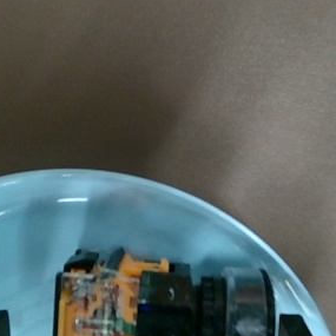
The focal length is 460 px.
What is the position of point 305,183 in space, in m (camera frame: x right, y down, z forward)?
(0.049, 0.005, 0.162)

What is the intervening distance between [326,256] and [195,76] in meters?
0.081

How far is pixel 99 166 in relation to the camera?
0.527 ft

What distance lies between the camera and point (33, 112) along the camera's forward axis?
15.8 centimetres

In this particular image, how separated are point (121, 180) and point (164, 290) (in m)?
0.036

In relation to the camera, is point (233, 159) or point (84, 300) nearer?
point (84, 300)

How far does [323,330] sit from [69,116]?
0.113 m

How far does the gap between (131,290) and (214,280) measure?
0.028m

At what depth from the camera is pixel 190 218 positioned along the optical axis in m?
0.152

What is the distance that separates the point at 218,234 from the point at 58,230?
0.181 ft

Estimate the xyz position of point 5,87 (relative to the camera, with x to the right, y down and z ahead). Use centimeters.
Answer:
(-5.6, -2.7, 15.6)

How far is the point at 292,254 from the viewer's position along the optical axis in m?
0.166

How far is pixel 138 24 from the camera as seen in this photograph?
0.504 ft

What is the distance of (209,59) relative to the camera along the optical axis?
0.511ft

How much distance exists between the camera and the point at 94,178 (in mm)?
143

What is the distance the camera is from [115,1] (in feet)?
0.501

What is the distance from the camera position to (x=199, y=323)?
14.0 cm

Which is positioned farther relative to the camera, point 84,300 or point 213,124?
point 213,124

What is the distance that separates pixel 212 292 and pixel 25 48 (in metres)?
0.101

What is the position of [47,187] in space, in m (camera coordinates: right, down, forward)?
(-0.038, 0.006, 0.147)
